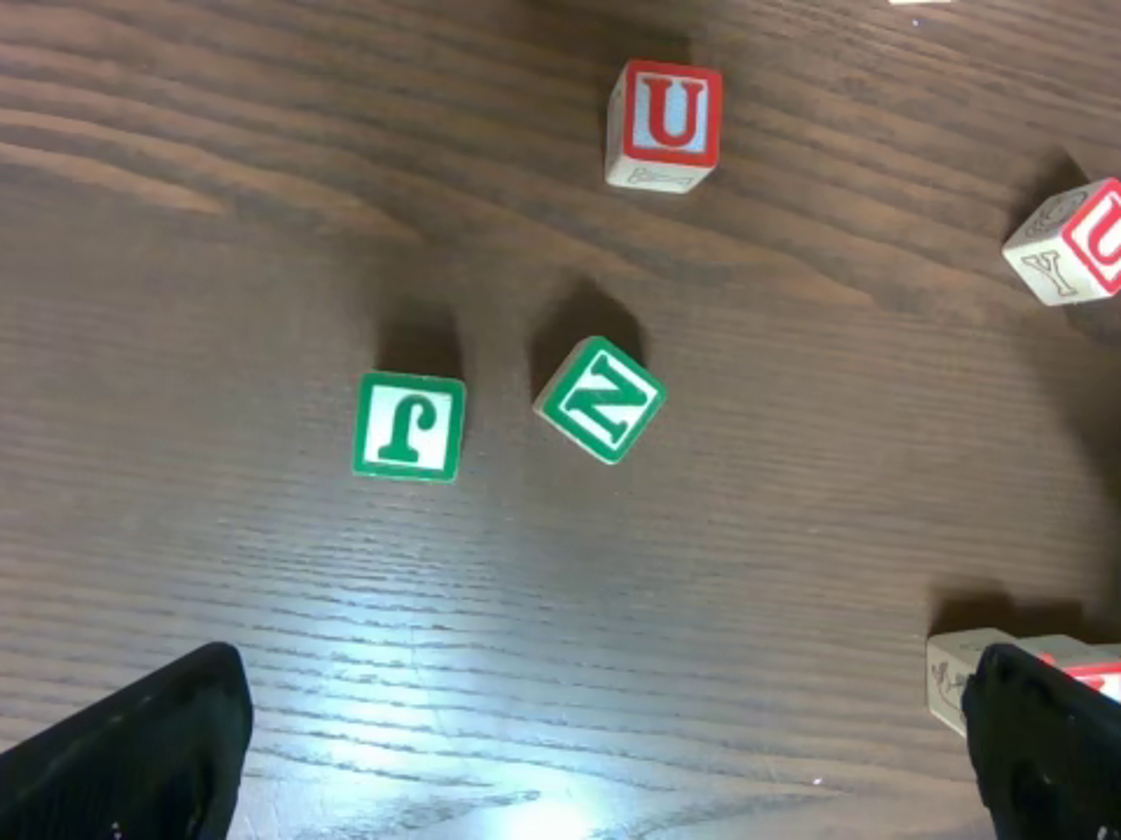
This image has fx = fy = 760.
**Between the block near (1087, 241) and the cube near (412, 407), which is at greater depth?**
The block.

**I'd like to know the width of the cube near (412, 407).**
1.1 in.

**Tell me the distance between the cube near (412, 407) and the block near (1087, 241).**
9.0 in.

